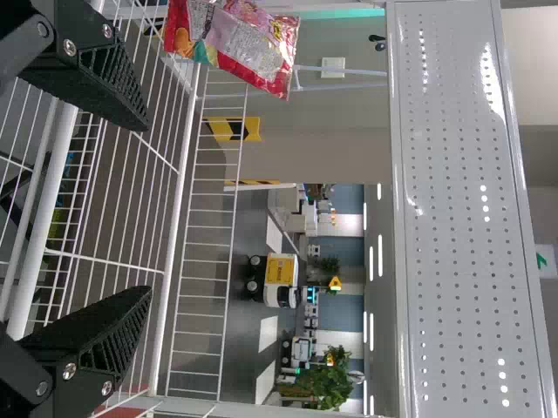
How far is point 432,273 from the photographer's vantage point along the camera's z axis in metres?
0.484

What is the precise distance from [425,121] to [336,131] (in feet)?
3.850

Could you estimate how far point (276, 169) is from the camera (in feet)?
7.275

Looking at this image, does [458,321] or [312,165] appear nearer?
[458,321]

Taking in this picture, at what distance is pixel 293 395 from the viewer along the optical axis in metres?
7.034

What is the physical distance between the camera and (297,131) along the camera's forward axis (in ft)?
5.628

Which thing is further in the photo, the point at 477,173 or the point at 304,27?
the point at 304,27

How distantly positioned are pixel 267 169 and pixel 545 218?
1905 millimetres

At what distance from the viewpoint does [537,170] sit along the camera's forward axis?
77.43 inches

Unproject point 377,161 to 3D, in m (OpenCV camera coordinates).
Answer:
(0.548, -0.266, 2.001)

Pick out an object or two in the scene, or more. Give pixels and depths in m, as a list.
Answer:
- bag (236, 39): 0.534 m

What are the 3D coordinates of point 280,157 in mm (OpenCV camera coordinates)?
(-15, -294, 2026)

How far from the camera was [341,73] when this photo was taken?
174.8cm

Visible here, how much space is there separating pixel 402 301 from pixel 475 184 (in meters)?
0.210

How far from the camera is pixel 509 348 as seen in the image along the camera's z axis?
45.2 cm

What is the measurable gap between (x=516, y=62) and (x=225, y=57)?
168.9cm

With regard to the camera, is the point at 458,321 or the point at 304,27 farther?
the point at 304,27

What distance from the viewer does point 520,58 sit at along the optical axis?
163.0cm
